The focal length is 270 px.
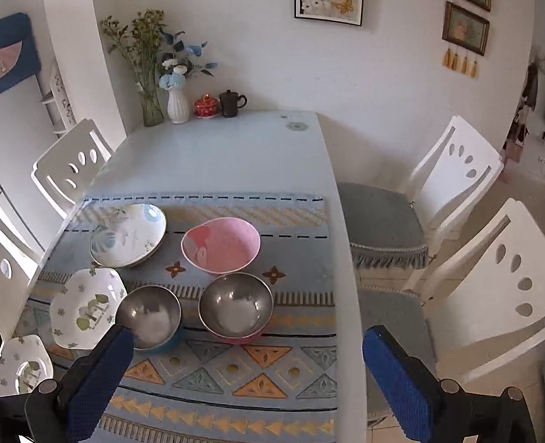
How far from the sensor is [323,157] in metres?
0.845

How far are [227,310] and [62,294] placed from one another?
0.365 m

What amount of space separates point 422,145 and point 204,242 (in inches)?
46.13

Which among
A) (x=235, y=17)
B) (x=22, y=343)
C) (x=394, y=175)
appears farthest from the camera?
(x=394, y=175)

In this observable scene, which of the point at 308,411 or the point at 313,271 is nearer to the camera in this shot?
the point at 308,411

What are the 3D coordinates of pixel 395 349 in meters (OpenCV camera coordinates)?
(0.047, 0.046, 0.085)

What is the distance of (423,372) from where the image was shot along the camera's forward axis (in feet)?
0.231

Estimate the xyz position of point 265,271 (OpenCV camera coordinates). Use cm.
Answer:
(-1.4, 9.8, 53.3)

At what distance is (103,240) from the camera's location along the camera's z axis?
1.870ft

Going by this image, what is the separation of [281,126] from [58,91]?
94.8 centimetres

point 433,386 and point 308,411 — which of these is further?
point 308,411

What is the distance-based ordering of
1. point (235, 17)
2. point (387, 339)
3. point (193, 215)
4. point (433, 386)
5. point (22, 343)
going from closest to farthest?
point (433, 386) < point (387, 339) < point (22, 343) < point (193, 215) < point (235, 17)

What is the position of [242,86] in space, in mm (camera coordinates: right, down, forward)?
(-113, -568, 1037)

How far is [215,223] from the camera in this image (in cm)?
54.4

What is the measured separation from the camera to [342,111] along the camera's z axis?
3.647ft

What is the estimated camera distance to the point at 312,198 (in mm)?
695

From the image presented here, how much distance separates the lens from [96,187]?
0.742 m

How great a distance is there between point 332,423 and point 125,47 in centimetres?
128.4

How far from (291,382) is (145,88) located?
44.46 inches

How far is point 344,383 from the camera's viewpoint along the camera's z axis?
1.234 feet

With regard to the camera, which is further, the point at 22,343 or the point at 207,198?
the point at 207,198

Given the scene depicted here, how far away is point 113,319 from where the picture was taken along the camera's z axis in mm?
431

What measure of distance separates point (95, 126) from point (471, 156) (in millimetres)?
1448
